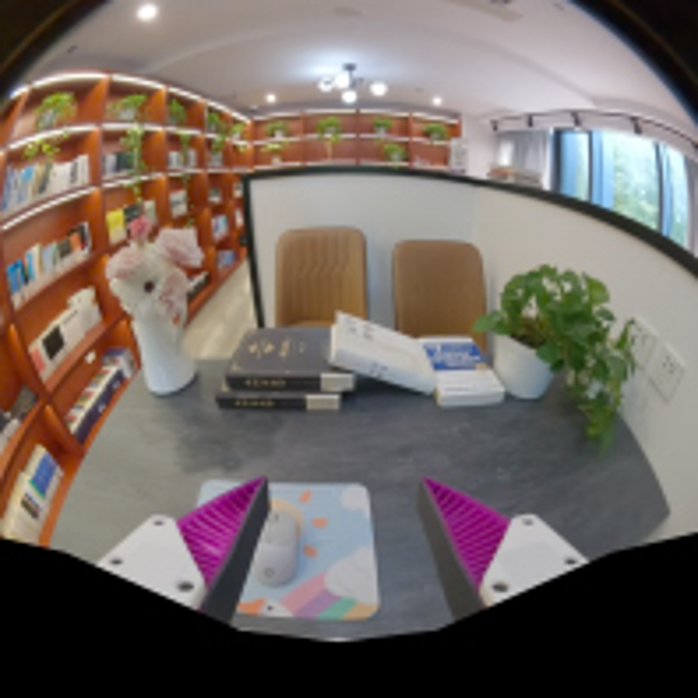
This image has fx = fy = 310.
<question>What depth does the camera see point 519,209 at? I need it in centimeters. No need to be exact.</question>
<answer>96 cm or so.</answer>
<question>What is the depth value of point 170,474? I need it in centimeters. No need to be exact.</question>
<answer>Around 41 cm.</answer>
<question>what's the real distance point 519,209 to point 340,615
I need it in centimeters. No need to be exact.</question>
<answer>~128 cm</answer>
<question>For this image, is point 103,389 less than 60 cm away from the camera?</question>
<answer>Nope</answer>
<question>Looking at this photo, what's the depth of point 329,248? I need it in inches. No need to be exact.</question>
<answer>52 in or so.</answer>
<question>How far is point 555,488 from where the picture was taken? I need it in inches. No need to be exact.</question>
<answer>Maybe 15 in.</answer>
